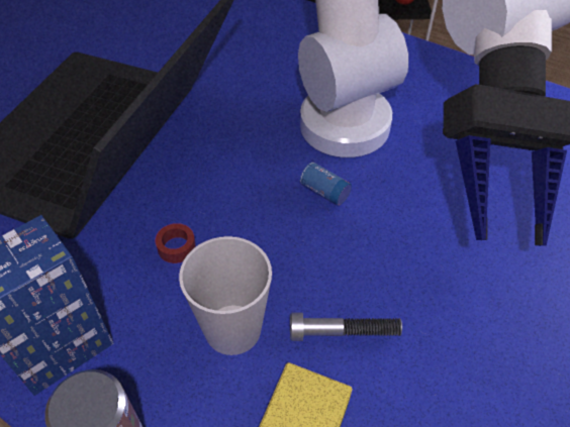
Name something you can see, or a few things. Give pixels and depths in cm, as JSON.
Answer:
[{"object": "bolt", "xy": [342, 326], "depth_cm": 63.0}, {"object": "laptop", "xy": [67, 130], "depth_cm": 84.5}, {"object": "box", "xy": [30, 304], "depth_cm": 51.2}, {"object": "cup", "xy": [227, 288], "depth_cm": 64.6}]

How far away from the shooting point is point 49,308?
531mm

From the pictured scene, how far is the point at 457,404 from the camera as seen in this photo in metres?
0.601

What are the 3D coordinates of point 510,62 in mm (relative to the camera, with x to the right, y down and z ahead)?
(233, -157, 616)

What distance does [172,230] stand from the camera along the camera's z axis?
723 millimetres

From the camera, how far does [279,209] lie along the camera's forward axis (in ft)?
2.516

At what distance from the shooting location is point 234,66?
0.966 meters

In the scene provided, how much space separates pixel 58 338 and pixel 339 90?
437mm

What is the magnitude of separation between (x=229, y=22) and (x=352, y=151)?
0.396 metres

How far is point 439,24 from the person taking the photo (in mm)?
2314

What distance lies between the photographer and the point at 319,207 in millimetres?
770

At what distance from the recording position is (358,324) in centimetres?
63.2

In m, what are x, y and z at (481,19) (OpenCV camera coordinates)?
(0.210, -0.207, 0.636)
